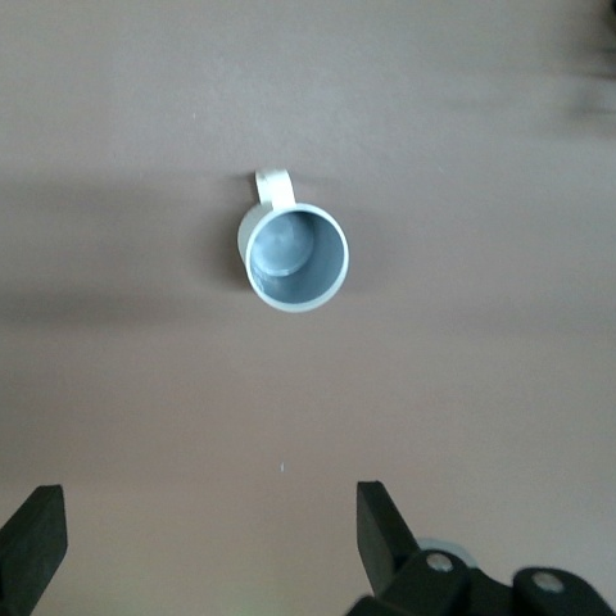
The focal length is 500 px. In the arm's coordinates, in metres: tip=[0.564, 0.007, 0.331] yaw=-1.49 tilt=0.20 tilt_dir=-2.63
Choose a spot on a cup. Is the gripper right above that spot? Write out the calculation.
Cup: pixel (291, 244)
Spot straight below the gripper: (201, 271)
Error right in the image ≈ 0.087 m
Error up in the image ≈ 0.024 m
Image right, in the arm's axes = (cos(yaw), sin(yaw)) = (cos(-1.49), sin(-1.49)) = (0.081, -0.997)
Image up, in the arm's axes = (-sin(yaw), cos(yaw)) = (0.997, 0.081)
Move = error right × image right + error up × image up = 0.087 × (0.081, -0.997) + 0.024 × (0.997, 0.081) = (0.031, -0.085) m
New position = tip + move = (0.564, 0.007) + (0.031, -0.085) = (0.595, -0.078) m
Distance to move = √(0.031² + (-0.085)²) = 0.090 m
Lined up (within 0.02 m)? 0.090 ≥ 0.02, so no
